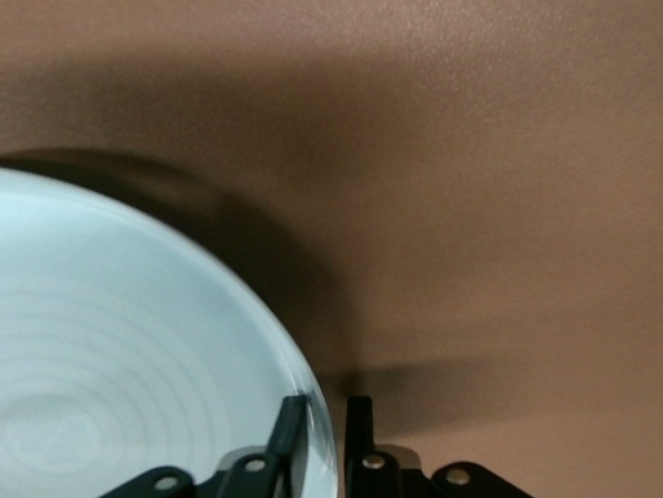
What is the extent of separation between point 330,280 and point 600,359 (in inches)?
3.48

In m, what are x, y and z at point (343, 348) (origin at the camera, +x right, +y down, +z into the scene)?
(0.004, 0.031, 0.153)

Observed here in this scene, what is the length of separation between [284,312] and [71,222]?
0.208 ft

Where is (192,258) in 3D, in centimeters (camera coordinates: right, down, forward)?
(-3.9, 0.3, 14.2)

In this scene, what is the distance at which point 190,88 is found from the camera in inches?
5.02

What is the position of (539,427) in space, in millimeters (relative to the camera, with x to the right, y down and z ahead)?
(69, 59, 161)

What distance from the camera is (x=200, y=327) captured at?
152 millimetres

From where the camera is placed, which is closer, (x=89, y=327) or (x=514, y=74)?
(x=514, y=74)

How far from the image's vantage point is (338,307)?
149 millimetres

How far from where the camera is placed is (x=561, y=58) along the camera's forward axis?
0.399 feet

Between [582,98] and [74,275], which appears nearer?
[582,98]

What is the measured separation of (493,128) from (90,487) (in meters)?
0.173

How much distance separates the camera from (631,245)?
138mm

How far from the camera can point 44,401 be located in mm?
163

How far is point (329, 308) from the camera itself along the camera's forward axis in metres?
0.149

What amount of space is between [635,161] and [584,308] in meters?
0.045

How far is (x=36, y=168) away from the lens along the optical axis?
13.6 cm

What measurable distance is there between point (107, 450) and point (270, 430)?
55mm

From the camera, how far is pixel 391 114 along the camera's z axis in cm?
12.8

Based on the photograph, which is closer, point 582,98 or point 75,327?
point 582,98

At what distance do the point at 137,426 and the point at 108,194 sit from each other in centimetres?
7.8
